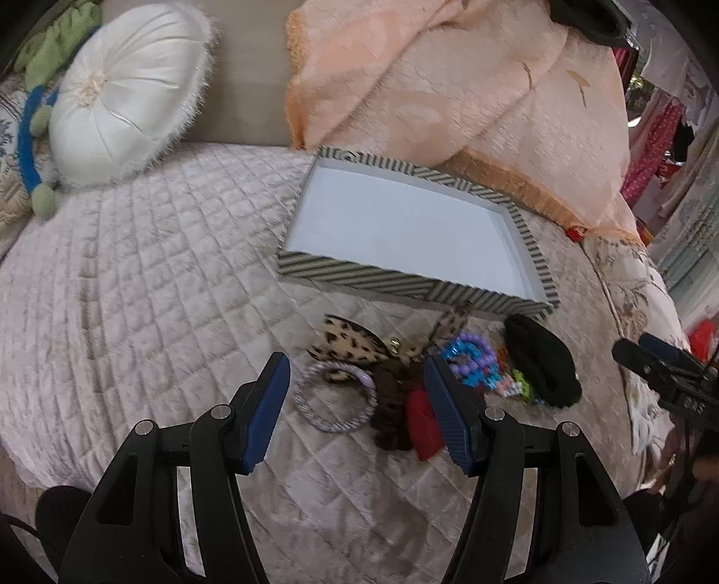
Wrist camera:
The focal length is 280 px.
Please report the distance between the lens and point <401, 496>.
Around 16.0 centimetres.
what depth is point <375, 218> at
34.9 centimetres from the camera.
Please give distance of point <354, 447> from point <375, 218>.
Around 27.1 centimetres.
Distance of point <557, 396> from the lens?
About 19.3 centimetres.
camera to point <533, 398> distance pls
21.5 centimetres from the camera.
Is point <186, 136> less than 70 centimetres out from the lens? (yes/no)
yes
